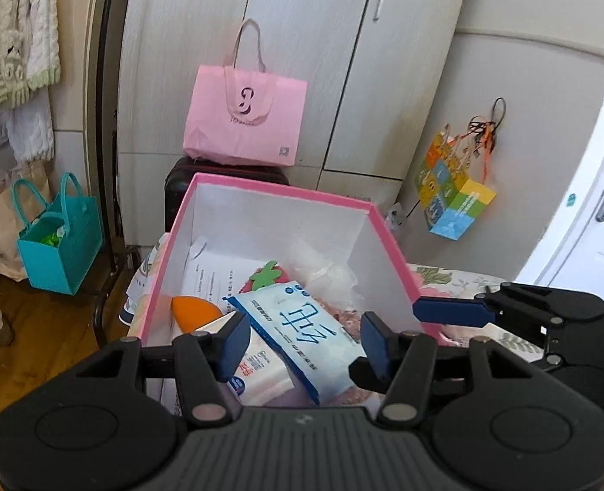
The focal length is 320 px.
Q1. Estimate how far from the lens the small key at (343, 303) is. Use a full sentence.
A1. This photo doesn't show any small key.

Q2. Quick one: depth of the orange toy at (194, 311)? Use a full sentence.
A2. As far as I can tell, the orange toy at (194, 311) is 264 mm from the camera.

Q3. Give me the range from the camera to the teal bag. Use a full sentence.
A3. The depth of the teal bag is 711 mm.

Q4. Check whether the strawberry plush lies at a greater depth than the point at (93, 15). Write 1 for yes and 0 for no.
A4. 0

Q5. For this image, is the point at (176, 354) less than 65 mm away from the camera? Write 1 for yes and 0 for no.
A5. 0

